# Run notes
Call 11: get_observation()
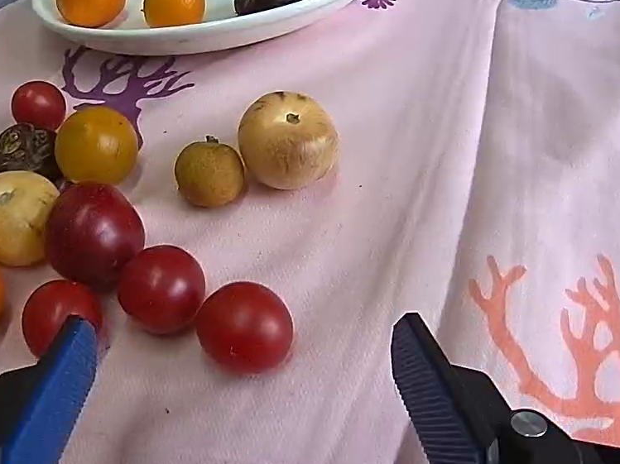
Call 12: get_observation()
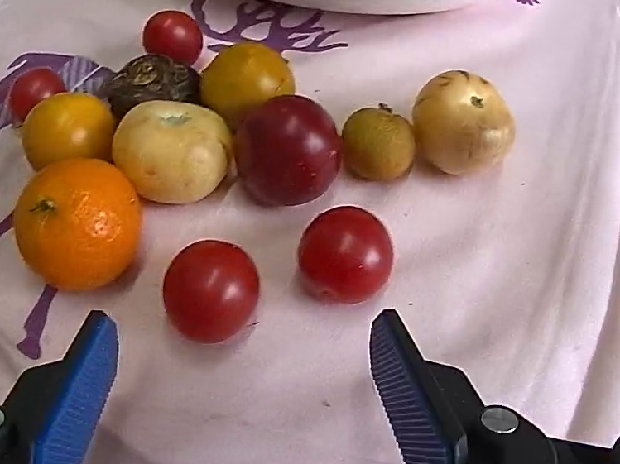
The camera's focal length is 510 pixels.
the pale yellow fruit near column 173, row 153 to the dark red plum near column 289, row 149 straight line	39 mm.
